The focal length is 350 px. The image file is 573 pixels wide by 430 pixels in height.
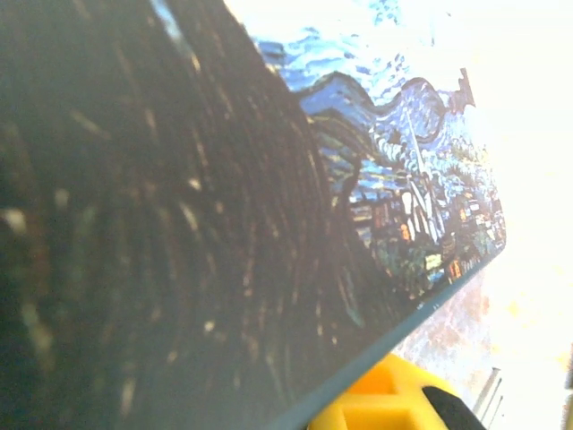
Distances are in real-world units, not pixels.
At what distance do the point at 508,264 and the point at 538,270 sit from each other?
4.1 cm

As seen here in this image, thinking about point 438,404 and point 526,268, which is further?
point 526,268

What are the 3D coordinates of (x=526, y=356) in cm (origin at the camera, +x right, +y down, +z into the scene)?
(38.8, 22.3, 55.2)

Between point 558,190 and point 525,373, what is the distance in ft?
0.955

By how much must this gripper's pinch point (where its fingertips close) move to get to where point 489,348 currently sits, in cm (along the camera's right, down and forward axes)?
(31.6, 16.7, 44.0)

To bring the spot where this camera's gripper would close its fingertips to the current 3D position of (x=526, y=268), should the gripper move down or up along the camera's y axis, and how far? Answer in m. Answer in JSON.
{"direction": "down", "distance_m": 0.048}

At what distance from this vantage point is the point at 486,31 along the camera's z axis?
584mm

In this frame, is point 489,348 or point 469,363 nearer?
point 469,363

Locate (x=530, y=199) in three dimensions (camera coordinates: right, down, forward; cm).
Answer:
(39.0, -2.6, 54.7)

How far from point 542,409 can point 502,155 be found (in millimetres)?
404

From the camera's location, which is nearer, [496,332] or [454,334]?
[454,334]

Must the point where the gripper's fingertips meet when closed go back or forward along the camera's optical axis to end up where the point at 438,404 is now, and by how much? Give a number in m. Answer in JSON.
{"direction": "back", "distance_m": 0.036}

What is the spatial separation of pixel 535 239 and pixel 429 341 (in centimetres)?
34.2

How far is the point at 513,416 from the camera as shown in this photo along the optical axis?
1.863 feet

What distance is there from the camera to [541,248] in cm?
53.8

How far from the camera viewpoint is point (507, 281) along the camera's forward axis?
56.9 cm

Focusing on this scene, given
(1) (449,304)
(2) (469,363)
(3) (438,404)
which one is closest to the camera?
(3) (438,404)

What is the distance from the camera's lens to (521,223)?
0.555 metres

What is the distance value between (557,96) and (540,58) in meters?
0.066

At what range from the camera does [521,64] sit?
55.4cm

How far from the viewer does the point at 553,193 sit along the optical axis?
52.8 centimetres

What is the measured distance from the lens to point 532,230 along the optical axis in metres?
0.545

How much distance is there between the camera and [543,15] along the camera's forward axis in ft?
1.755

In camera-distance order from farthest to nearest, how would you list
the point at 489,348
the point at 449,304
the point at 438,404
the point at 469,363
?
the point at 489,348, the point at 469,363, the point at 449,304, the point at 438,404

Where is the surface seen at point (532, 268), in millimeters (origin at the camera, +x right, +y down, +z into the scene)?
(391, 82, 545)

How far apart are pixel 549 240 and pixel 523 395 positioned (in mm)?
252

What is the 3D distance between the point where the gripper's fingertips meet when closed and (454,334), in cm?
37.0
